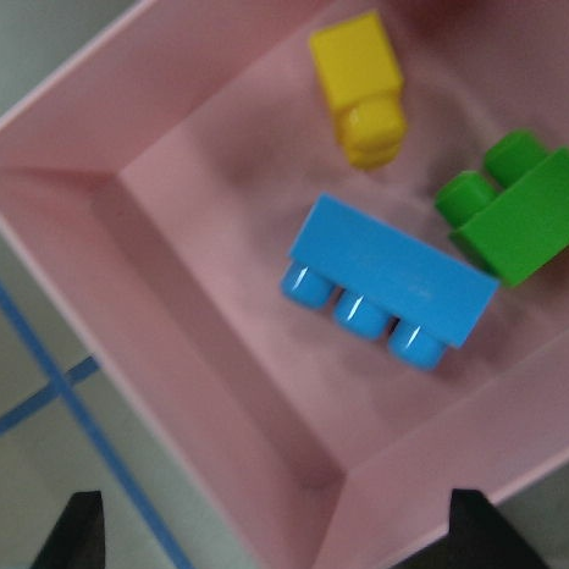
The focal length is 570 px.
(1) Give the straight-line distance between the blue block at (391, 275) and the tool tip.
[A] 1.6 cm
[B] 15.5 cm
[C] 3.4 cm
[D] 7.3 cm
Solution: [B] 15.5 cm
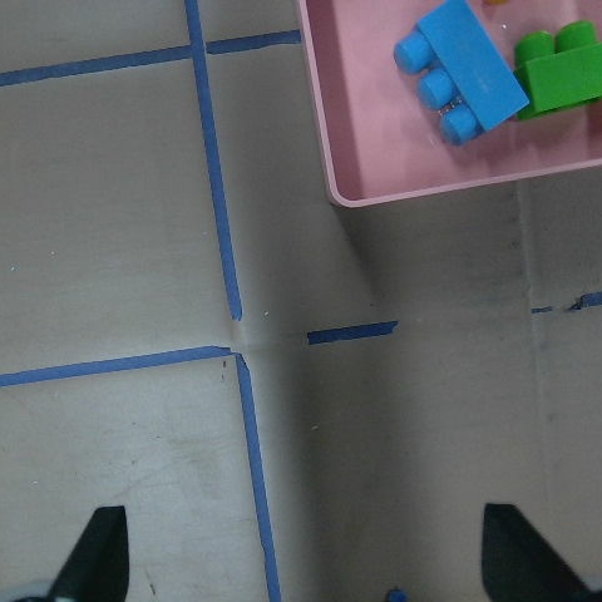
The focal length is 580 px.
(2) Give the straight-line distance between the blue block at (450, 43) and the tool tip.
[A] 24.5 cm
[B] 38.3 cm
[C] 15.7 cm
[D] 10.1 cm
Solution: [B] 38.3 cm
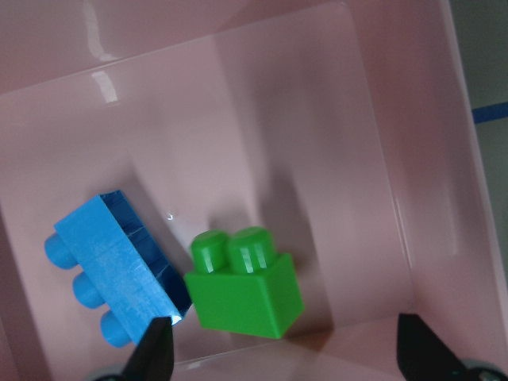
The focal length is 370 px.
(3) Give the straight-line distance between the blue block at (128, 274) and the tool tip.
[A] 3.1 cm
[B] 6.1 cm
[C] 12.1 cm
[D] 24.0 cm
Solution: [C] 12.1 cm
